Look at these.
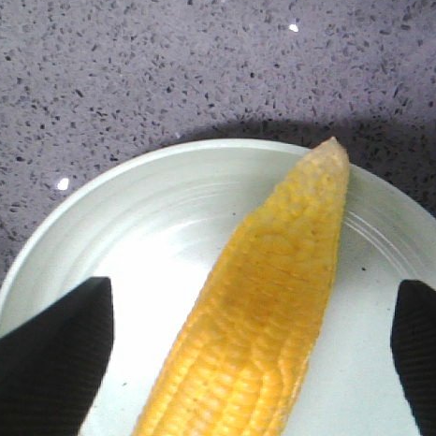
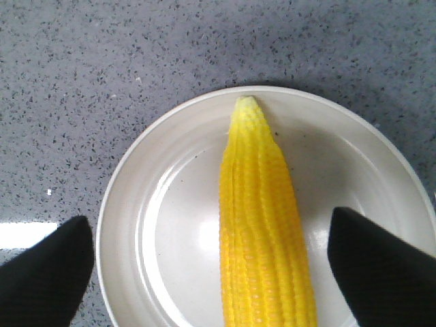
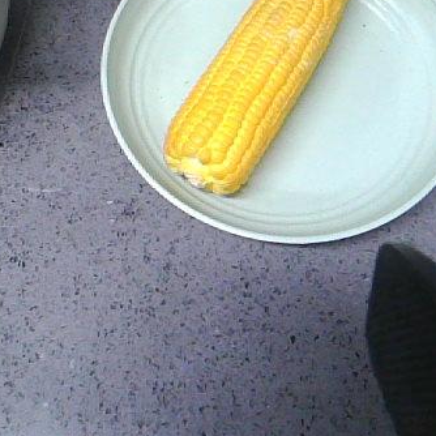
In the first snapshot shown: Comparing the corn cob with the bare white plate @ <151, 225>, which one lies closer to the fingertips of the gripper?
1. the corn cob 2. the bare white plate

1

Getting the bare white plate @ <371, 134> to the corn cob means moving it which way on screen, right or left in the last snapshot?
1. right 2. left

2

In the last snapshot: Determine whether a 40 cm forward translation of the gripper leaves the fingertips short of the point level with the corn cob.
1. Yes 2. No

2

